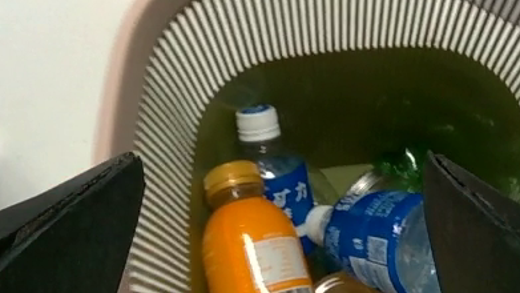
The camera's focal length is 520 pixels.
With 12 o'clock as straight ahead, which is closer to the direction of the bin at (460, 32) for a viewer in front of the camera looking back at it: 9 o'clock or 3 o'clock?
9 o'clock.
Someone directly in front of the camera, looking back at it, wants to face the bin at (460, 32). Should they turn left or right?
Left.
